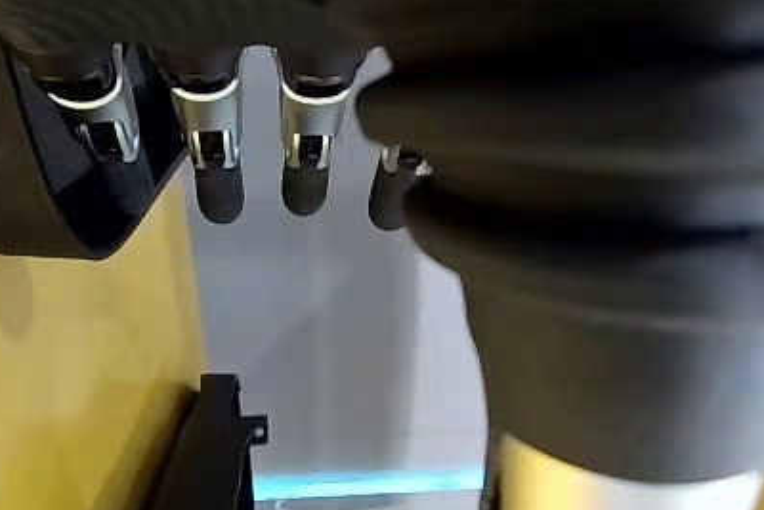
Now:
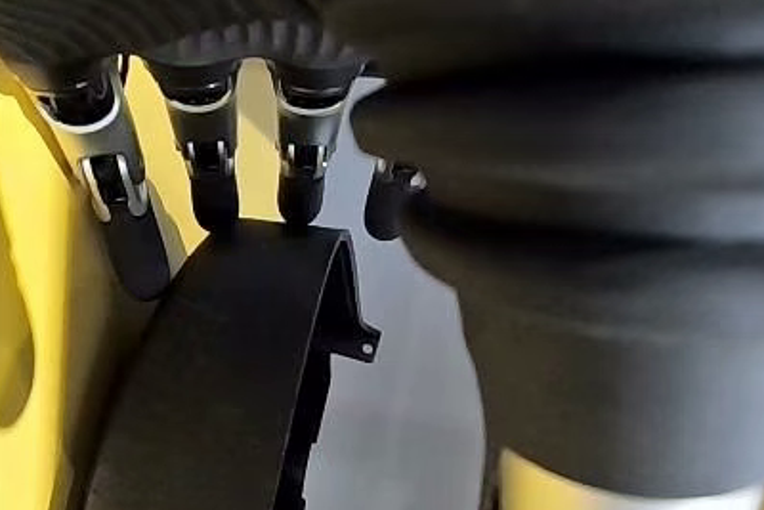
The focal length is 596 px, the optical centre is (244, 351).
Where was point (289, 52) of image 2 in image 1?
on the gripper
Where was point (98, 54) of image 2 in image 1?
on the gripper
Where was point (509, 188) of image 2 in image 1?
on the gripper
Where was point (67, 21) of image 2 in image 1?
on the gripper
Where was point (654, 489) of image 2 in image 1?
on the gripper
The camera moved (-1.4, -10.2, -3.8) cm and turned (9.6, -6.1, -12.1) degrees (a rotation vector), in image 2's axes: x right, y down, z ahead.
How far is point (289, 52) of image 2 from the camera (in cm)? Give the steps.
Match in image 1: it moves with the camera, so can't triangulate
Depth ≈ 9.6 cm
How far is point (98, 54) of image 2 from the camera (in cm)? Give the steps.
Match in image 1: it moves with the camera, so can't triangulate
Depth ≈ 8.5 cm
